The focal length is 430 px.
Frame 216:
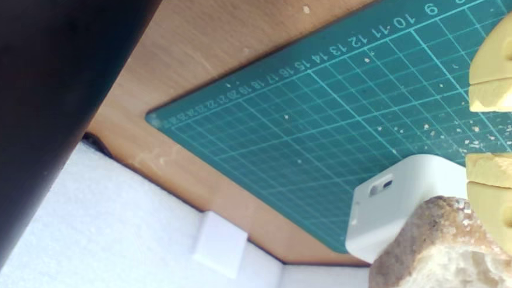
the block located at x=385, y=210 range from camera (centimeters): 35
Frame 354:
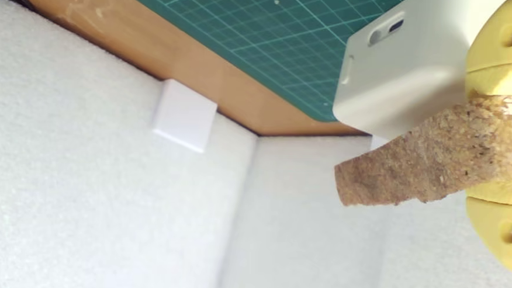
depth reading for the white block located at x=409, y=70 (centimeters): 24
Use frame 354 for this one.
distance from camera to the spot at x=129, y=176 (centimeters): 46
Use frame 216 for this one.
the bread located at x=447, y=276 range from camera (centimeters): 31
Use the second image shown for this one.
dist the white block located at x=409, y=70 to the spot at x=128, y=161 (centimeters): 32
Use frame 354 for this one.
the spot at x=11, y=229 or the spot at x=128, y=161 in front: spot at x=11, y=229
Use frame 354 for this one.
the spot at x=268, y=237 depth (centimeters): 53
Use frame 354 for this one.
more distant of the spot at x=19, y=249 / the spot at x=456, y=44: spot at x=19, y=249
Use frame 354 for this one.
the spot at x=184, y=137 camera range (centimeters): 50
